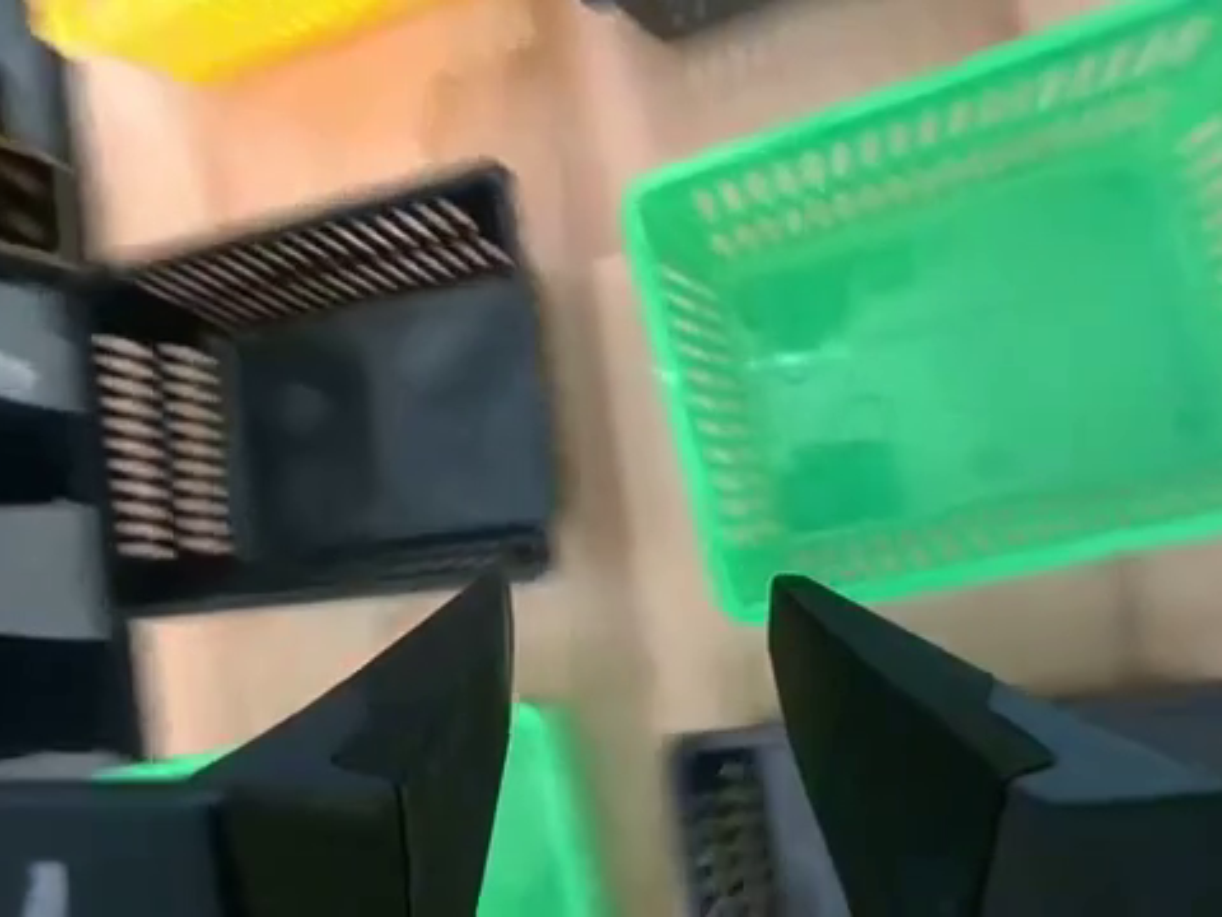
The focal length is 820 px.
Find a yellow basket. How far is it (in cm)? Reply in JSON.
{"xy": [199, 39], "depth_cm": 28.2}
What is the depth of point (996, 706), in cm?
6.9
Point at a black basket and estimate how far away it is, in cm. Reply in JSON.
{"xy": [322, 447], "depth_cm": 29.4}
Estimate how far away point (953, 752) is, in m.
0.07
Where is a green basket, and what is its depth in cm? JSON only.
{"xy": [1014, 284], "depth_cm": 22.8}
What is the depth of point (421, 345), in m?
0.28
